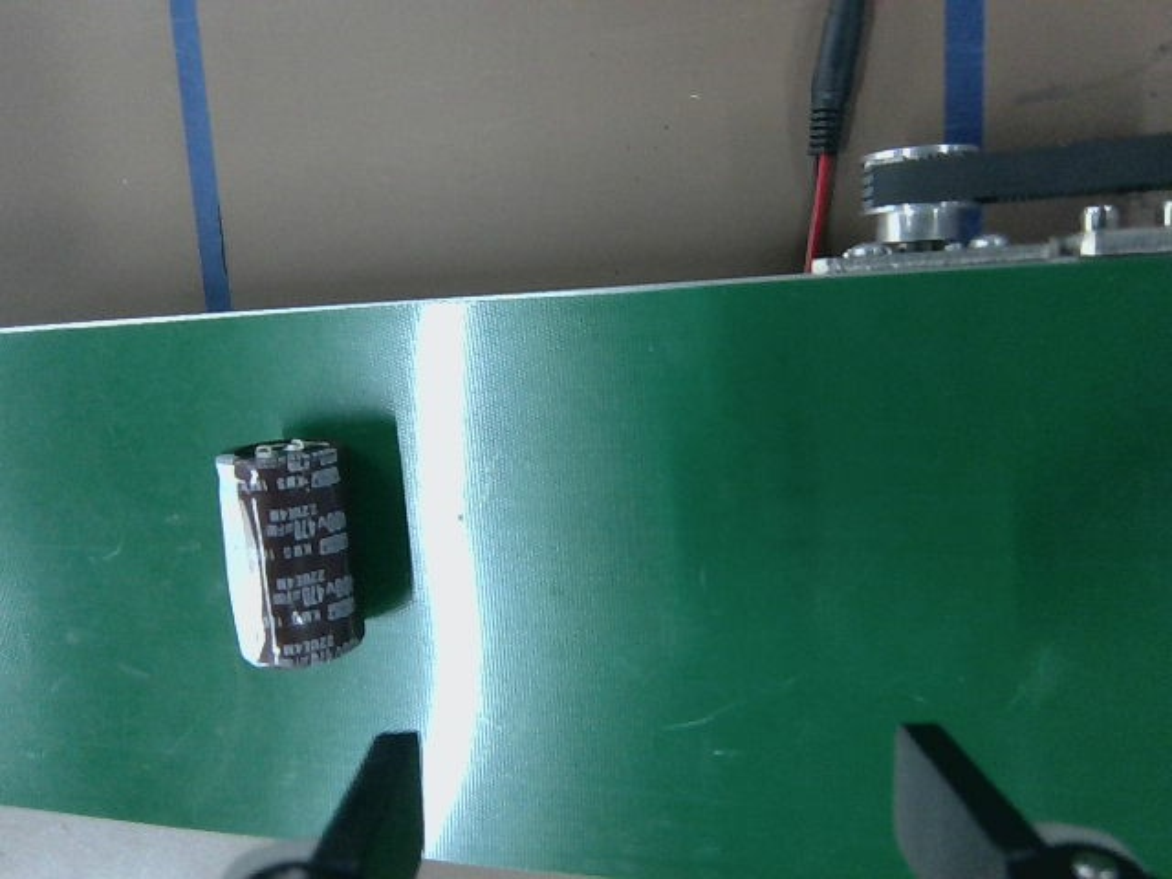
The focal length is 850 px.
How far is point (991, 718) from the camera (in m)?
0.192
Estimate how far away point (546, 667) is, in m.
0.218
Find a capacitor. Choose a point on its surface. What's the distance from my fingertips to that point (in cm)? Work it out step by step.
Where the fingertips would meet: pixel (654, 752), depth ≈ 16.0 cm
Capacitor: pixel (293, 555), depth ≈ 21.0 cm
Ahead = object depth - fingertip depth = 21.0 - 16.0 = 5.0 cm
Right of the fingertips ≈ -8.6 cm
Down from the fingertips ≈ -3.0 cm
Straight-line distance = √(ahead² + right² + down²) = √(5.0² + (-8.6)² + (-3.0)²) = 10.4 cm
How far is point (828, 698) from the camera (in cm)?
20.1
